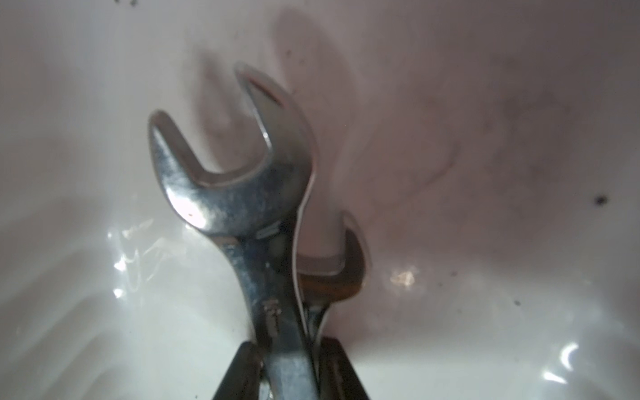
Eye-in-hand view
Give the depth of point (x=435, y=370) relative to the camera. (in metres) Estimated at 0.101 metres.
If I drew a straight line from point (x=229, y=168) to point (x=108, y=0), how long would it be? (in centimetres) It's about 4.0 centimetres.
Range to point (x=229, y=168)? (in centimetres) I'd estimate 7.3 centimetres.
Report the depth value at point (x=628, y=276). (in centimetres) Its depth is about 8.1 centimetres.
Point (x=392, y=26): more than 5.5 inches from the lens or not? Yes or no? no
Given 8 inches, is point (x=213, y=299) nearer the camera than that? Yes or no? yes
